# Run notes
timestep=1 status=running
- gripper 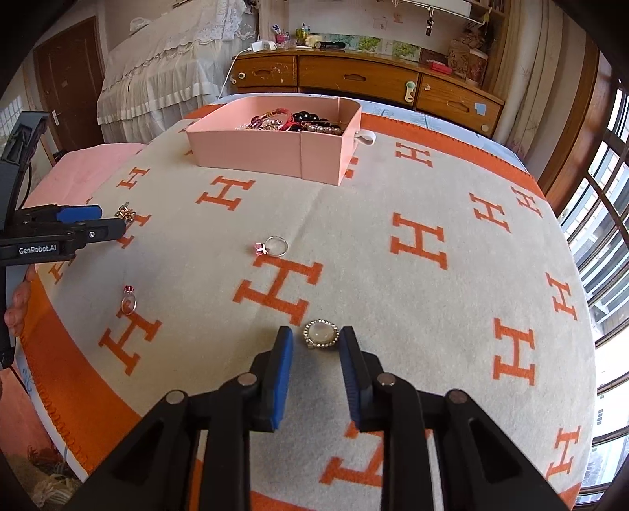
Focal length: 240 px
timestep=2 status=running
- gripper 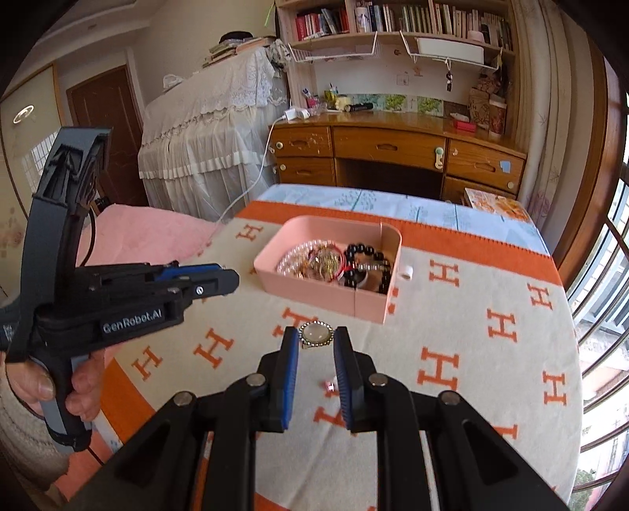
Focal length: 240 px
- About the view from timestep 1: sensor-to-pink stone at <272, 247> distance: 165 mm
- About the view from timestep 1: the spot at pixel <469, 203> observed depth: 202 mm
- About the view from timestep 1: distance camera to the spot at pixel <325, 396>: 112 mm
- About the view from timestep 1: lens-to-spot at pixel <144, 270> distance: 154 mm
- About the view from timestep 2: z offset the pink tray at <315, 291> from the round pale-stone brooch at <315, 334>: 150 mm
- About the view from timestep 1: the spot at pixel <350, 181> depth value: 210 mm
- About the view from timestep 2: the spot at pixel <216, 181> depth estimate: 1323 mm
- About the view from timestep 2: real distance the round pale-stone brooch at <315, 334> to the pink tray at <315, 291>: 151 mm
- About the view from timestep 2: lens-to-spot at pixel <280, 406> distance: 69 mm
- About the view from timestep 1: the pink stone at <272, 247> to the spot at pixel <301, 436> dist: 121 mm
